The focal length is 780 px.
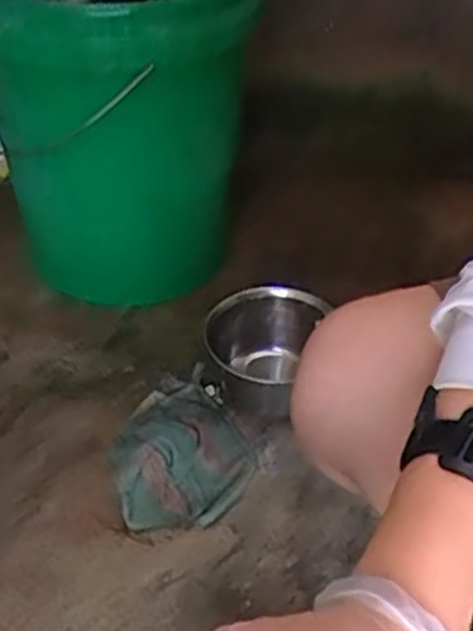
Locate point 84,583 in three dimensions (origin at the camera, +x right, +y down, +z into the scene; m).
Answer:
(-0.137, 0.241, 0.700)

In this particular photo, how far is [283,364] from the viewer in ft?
2.88

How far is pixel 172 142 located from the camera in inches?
32.76

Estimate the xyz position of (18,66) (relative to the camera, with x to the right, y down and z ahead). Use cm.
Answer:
(-20.3, -23.2, 72.5)

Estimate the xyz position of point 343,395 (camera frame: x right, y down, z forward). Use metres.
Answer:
(0.067, 0.050, 0.491)

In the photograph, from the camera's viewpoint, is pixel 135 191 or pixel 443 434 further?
pixel 135 191

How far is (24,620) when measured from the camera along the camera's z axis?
676 millimetres

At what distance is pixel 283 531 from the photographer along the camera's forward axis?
74.1 centimetres

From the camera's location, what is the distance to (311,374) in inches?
20.02

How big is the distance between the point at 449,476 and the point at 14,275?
0.74 m

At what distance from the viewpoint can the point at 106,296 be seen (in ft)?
3.10

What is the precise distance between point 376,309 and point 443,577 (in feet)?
0.74

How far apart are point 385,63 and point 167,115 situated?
1.307ft

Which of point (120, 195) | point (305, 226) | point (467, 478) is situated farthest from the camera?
point (305, 226)

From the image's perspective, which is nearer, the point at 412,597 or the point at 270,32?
the point at 412,597

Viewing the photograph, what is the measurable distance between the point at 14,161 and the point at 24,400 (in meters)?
0.26

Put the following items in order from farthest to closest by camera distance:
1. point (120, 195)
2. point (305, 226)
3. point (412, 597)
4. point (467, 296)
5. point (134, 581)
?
1. point (305, 226)
2. point (120, 195)
3. point (134, 581)
4. point (467, 296)
5. point (412, 597)

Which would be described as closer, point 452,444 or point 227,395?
point 452,444

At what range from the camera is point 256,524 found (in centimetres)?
74.5

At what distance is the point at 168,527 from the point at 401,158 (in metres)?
0.61

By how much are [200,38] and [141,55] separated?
7.5 cm

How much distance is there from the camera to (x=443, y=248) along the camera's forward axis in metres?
1.04

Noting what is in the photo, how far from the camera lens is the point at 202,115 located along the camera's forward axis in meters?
0.85
